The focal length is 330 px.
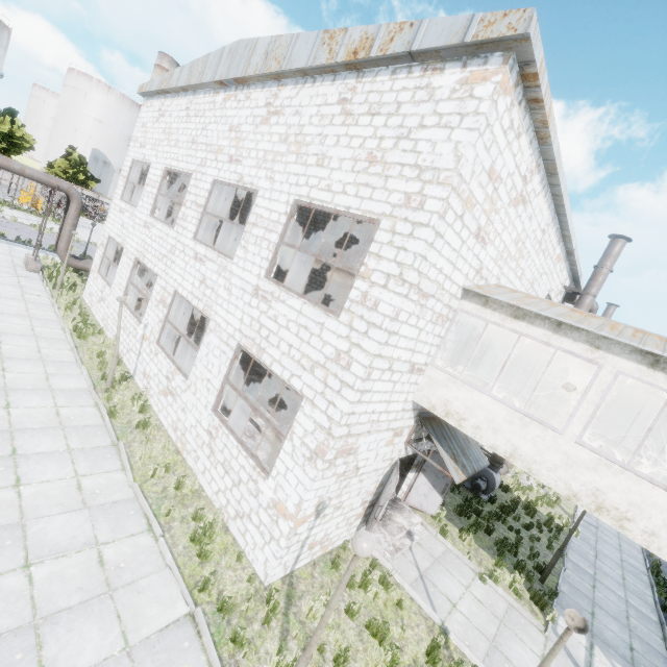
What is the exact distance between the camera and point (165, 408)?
35.7 feet

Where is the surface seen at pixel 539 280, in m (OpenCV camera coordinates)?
(7.43, -1.90, 12.04)

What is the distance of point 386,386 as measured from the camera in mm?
7145

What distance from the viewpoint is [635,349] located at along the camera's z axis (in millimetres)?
5930

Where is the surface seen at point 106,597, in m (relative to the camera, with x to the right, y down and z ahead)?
(-3.88, 4.52, 5.71)

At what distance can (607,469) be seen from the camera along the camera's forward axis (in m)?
5.93

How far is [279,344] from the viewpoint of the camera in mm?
7898

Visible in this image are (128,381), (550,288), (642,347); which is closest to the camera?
(642,347)

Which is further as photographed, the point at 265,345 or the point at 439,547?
the point at 439,547

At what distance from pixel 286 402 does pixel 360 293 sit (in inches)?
395

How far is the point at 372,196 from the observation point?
681cm

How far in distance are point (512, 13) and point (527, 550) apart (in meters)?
16.0

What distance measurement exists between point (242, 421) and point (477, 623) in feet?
29.4

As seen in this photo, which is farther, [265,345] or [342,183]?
[265,345]

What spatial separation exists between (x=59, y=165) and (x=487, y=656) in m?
69.2

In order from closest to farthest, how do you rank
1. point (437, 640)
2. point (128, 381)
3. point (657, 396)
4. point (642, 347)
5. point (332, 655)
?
point (642, 347)
point (332, 655)
point (437, 640)
point (657, 396)
point (128, 381)

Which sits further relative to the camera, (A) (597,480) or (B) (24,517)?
(B) (24,517)

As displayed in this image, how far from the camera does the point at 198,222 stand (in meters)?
11.4

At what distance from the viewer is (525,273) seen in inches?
418

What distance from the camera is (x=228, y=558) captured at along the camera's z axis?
7.11 meters

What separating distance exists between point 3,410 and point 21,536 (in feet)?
13.8

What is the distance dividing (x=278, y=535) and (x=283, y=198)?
25.9ft

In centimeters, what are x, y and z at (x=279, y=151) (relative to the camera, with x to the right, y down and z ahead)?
(-145, -492, 902)
